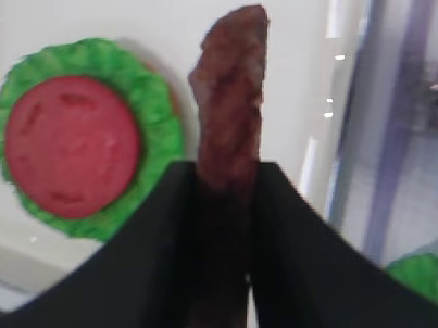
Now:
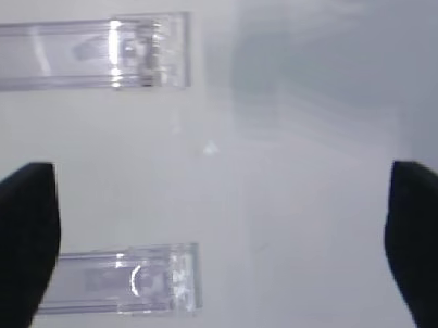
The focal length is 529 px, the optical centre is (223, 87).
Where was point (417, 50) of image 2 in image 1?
out of view
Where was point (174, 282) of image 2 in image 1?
out of view
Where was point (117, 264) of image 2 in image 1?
out of view
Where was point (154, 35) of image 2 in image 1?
out of view
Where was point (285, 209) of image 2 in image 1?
out of view
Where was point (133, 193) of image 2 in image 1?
out of view
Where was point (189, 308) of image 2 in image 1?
out of view
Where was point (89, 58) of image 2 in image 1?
out of view
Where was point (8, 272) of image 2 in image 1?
on the gripper
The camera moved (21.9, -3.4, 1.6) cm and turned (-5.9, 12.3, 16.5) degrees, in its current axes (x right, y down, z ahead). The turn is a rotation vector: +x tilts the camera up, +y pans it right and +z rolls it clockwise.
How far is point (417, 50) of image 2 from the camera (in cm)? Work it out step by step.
Match in image 1: out of view, so can't triangulate
Depth ~ 26.0 cm
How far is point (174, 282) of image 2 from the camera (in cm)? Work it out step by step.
Match in image 1: out of view, so can't triangulate
Depth ~ 29.0 cm
